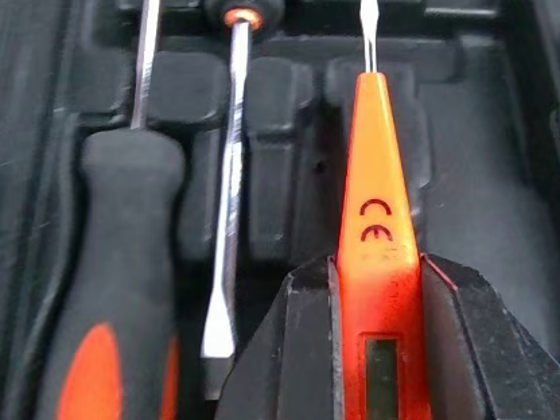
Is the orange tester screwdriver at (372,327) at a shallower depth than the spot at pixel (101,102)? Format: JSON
{"estimate": true}
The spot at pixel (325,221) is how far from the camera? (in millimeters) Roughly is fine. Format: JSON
{"estimate_mm": 120}
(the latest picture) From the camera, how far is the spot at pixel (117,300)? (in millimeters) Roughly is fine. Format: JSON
{"estimate_mm": 105}
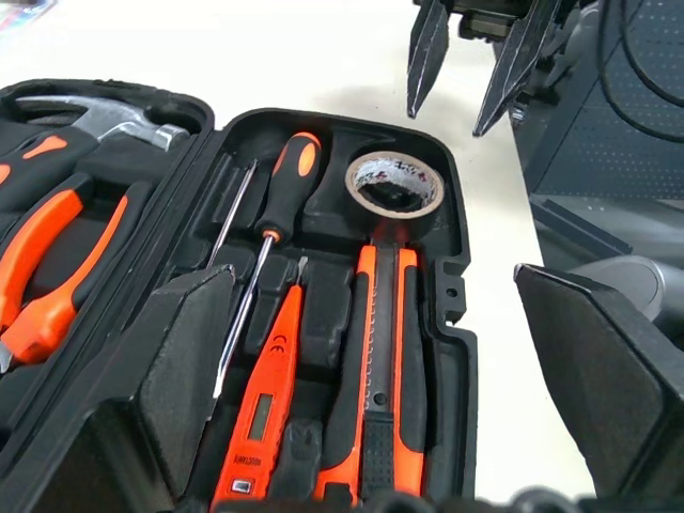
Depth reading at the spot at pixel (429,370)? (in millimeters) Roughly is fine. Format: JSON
{"estimate_mm": 173}
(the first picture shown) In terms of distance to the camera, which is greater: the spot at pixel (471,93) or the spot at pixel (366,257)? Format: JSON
{"estimate": "spot at pixel (471,93)"}
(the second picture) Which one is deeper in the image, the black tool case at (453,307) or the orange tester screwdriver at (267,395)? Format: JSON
{"estimate": "black tool case"}
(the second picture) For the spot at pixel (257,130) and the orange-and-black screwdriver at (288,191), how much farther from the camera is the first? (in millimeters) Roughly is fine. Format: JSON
{"estimate_mm": 36}
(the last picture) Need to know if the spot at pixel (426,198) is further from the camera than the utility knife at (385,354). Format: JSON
{"estimate": true}
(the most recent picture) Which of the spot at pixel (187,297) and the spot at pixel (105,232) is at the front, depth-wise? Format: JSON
{"estimate": "spot at pixel (187,297)"}
